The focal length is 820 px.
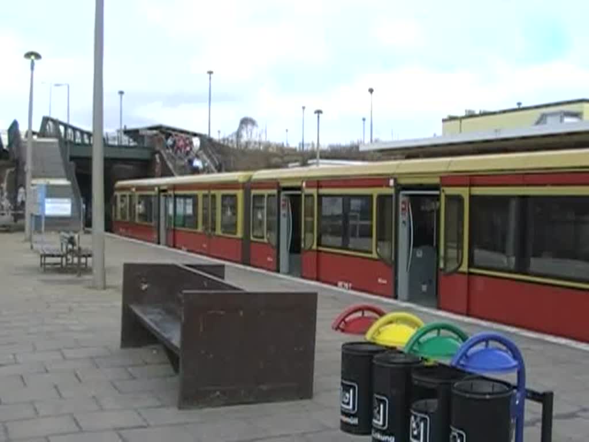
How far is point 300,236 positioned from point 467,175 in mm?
7059

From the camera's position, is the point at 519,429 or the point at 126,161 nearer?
the point at 519,429

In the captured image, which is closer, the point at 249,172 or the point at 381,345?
the point at 381,345

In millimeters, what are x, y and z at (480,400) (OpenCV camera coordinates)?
(859, 833, 3816)

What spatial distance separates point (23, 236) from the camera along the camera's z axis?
3278 cm

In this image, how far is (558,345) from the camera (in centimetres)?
947

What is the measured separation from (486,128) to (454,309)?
22.8 meters

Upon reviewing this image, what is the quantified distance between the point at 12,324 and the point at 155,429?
531 centimetres

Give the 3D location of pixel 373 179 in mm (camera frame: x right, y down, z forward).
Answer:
(1368, -711, 14250)

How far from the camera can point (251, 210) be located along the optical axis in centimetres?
2036

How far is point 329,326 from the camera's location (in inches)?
421

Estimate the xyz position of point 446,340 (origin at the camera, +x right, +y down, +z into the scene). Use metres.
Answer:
(0.91, 0.72, 4.96)

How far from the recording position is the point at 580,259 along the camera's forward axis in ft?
32.0

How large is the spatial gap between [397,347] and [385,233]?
876 centimetres

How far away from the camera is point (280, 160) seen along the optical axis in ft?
219

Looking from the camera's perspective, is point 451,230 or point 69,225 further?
point 69,225

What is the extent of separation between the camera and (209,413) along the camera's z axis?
6383mm

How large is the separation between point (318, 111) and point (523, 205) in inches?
1691

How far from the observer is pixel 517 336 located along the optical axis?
10023 mm

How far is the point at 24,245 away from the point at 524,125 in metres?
18.4

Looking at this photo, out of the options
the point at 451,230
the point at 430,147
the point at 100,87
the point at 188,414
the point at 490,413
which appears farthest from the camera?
the point at 430,147

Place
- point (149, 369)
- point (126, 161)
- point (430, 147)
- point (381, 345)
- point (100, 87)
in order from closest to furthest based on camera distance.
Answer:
point (381, 345)
point (149, 369)
point (100, 87)
point (430, 147)
point (126, 161)

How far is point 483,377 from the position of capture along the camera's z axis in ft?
13.6
